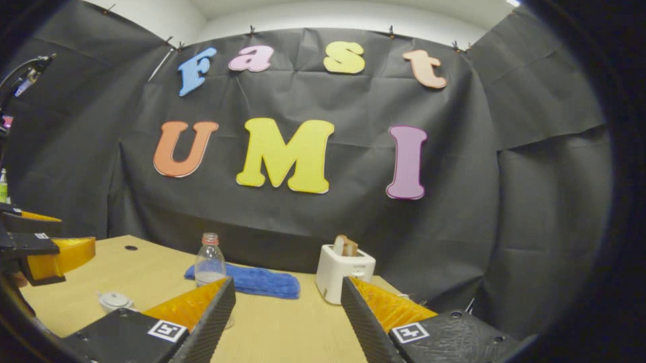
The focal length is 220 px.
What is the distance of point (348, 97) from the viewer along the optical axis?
2.879 ft

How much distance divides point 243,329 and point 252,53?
1.370 meters

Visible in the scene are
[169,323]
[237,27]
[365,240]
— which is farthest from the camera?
[237,27]

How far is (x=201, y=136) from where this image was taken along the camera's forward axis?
2.848ft

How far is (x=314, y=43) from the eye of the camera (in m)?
0.975

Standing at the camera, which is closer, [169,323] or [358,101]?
[169,323]

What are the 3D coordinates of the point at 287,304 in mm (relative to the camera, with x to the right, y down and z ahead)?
(-83, 377, 488)

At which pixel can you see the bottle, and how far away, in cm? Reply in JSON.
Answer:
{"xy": [210, 262], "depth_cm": 31.7}

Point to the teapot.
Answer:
(115,301)

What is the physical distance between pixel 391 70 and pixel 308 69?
40.7 cm

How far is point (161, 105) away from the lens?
94.3 cm

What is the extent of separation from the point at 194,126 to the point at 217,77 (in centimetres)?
35.8

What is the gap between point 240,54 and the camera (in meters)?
0.985

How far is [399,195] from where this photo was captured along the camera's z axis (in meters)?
0.741

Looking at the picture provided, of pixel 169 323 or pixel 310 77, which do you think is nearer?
pixel 169 323

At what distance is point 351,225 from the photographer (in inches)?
30.12

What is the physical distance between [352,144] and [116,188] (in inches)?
50.95

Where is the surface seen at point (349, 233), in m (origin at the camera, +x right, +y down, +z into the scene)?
(0.099, 0.215, 0.764)

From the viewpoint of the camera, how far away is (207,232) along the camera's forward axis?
765mm
